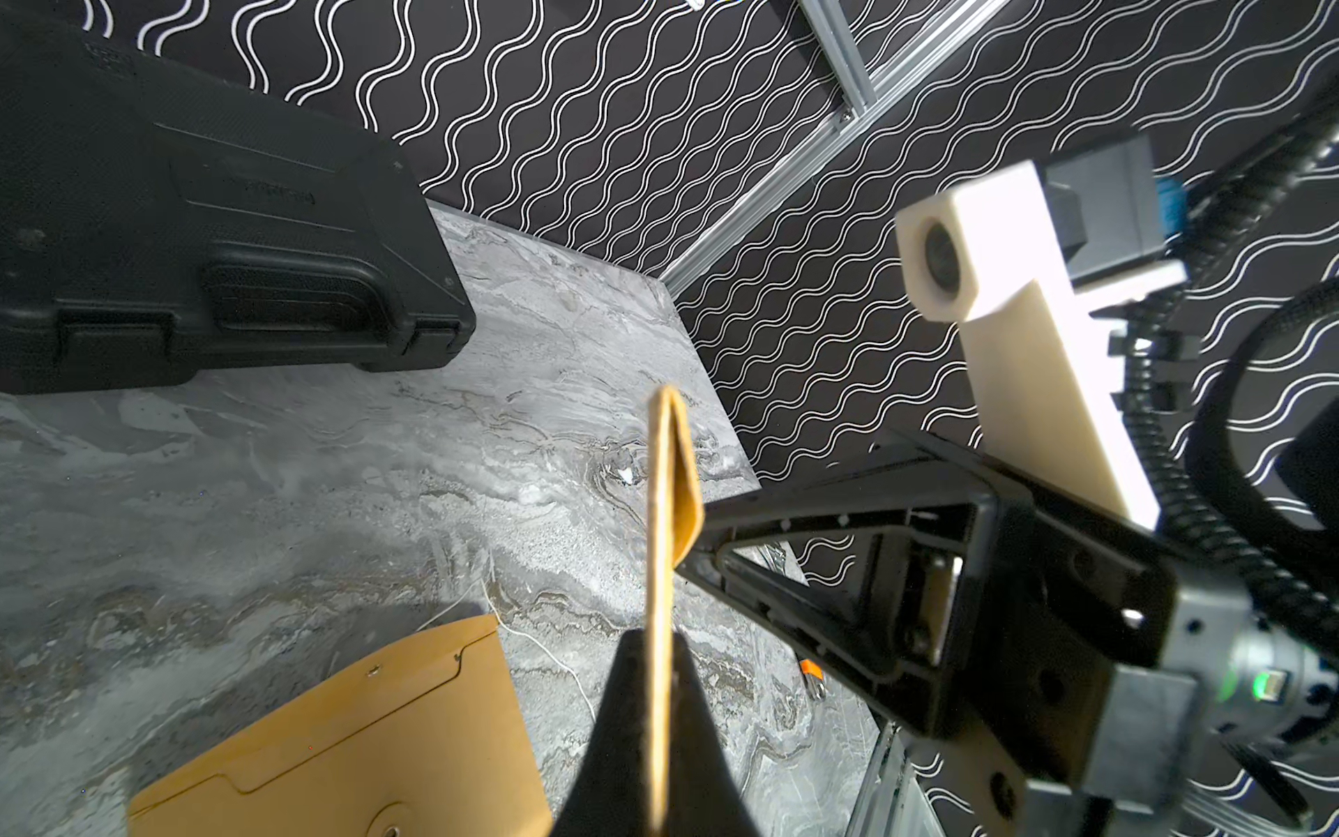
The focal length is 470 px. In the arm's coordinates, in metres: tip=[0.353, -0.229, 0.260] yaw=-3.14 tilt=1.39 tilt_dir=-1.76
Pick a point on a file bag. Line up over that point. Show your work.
File bag: pixel (660, 522)
Spot straight below the gripper: (272, 818)
Offset right in the image: about -0.022 m (as if seen from straight overhead; perspective puts the point's pixel right of the landing spot)
Offset up in the image: about 0.010 m
Image right, in the arm's axes = (cos(yaw), sin(yaw)) = (cos(-3.14), sin(-3.14)) = (-1.000, -0.002)
Image up, in the arm's axes = (-sin(yaw), cos(yaw)) = (0.002, -1.000)
Move = offset right * image right + offset up * image up = -0.022 * (-1.000, -0.002) + 0.010 * (0.002, -1.000) = (0.022, -0.010) m
New position = tip + move = (0.353, -0.229) + (0.022, -0.010) = (0.375, -0.239) m
Length of the move = sqrt(0.022^2 + (-0.010)^2) = 0.024 m
Lined up before moving (within 0.02 m)? 0.024 >= 0.02, so no
